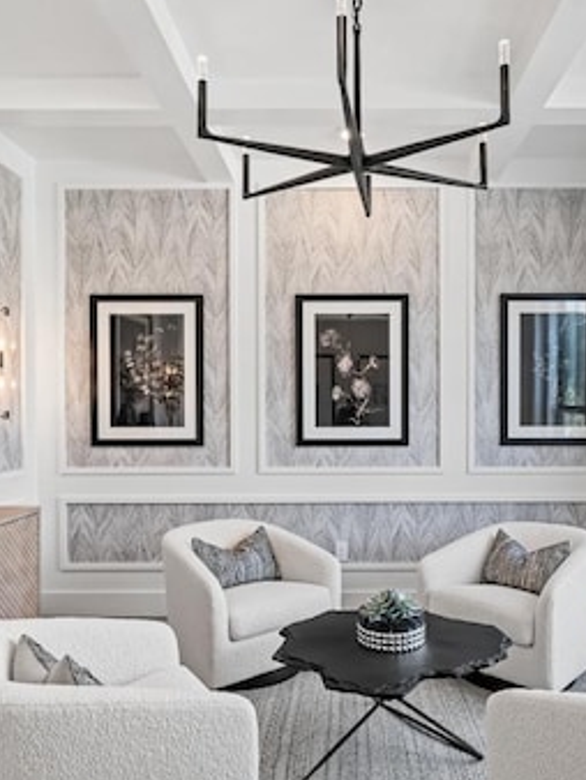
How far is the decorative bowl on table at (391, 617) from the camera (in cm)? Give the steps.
Opposite edges: (355, 623), (426, 623)
Physical span ≈ 26.6 cm
Span in the image = 426 - 355 = 71 px
Focal length ≈ 730 px
Depth = focal length * physical span / span in the image = 730 * 26.6 / 71 = 273.5 cm
